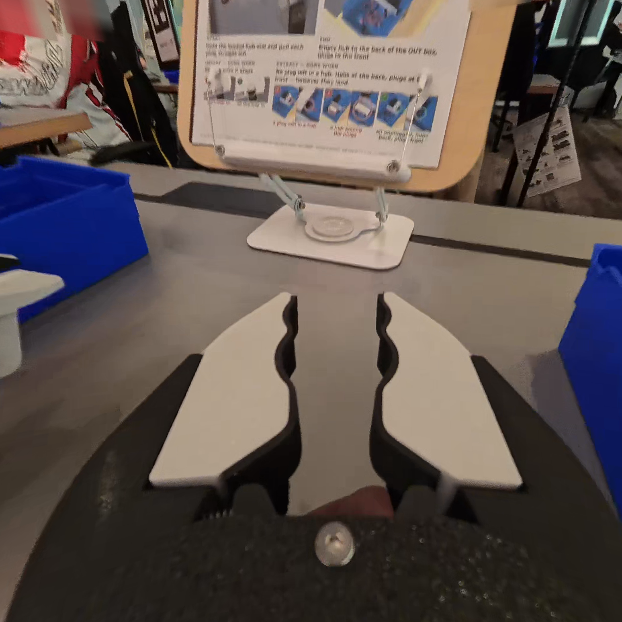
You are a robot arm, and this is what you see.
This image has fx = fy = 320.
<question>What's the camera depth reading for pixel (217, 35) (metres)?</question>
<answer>0.371 metres.</answer>
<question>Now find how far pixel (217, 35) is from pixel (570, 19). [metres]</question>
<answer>1.705 metres.</answer>
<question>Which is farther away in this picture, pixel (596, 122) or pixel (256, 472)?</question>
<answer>Pixel (596, 122).</answer>
